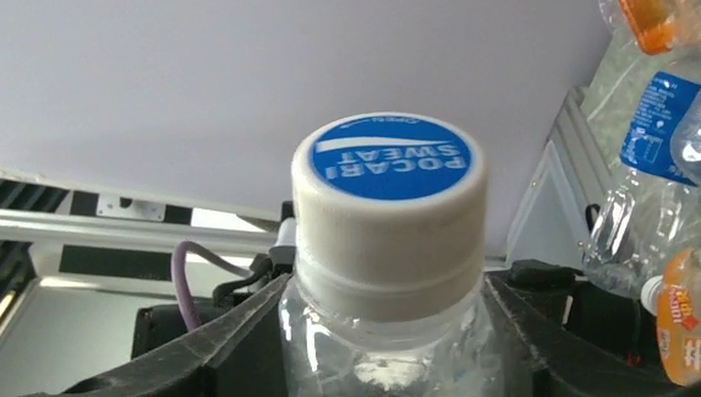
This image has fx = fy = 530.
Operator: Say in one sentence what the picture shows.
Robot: The picture shows a close view of a white-capped plastic bottle between dark gripper fingers, with other bottles along the right side.
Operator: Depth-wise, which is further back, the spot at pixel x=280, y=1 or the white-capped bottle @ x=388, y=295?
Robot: The spot at pixel x=280, y=1.
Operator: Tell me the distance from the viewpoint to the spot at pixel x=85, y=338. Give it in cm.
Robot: 294.0 cm.
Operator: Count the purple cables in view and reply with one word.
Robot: One
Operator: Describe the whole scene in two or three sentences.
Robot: A clear plastic bottle with a white cap and a blue Pocari Sweat logo stands close to the camera, between the dark fingers of a gripper. More plastic bottles are on the right, including one with a blue label and one with an orange label. Behind them are a plain pale surface, metal framing and a purple cable on the left.
